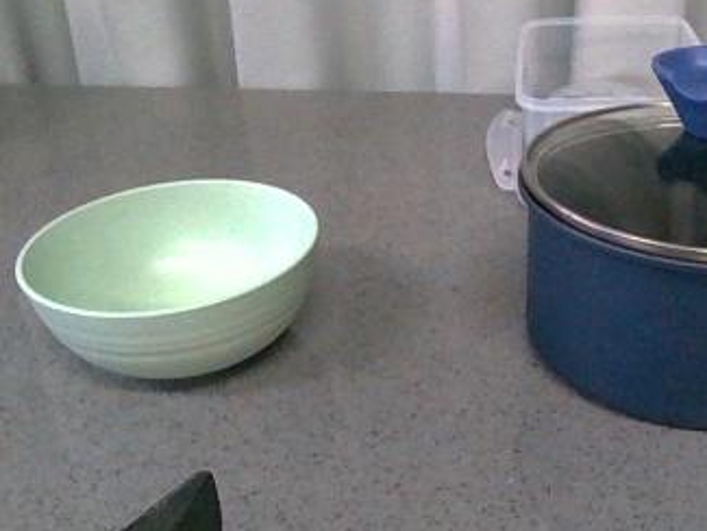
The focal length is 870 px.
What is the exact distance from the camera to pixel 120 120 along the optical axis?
2.484 ft

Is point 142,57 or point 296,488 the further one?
point 142,57

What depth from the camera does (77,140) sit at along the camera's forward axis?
72.0 centimetres

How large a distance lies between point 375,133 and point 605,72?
20.6 cm

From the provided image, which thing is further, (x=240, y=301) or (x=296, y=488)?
(x=240, y=301)

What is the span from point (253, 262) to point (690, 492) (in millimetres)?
255

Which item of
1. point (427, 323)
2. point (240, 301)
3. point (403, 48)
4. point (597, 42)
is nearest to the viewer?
point (240, 301)

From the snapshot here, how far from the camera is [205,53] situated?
834 mm

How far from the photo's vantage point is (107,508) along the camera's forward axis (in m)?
0.35

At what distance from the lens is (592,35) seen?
70.7 cm

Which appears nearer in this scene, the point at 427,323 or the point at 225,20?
the point at 427,323

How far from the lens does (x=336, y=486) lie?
0.34 m

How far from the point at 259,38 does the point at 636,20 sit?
1.062 ft

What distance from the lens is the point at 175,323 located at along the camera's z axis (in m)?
0.37

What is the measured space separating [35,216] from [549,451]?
1.285ft

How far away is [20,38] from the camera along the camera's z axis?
2.812 ft

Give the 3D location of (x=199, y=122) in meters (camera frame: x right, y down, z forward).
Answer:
(-0.123, -0.116, 0.743)

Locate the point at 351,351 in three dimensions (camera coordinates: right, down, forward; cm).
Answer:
(0.0, 4.2, 42.6)

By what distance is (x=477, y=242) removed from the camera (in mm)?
518

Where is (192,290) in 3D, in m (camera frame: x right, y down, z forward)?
(-0.083, 0.014, 0.473)

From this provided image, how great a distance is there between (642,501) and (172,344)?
203 mm

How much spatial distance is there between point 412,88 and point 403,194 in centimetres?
22.9

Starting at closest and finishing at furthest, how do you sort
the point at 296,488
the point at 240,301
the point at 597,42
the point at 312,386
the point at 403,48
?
the point at 296,488 → the point at 240,301 → the point at 312,386 → the point at 597,42 → the point at 403,48
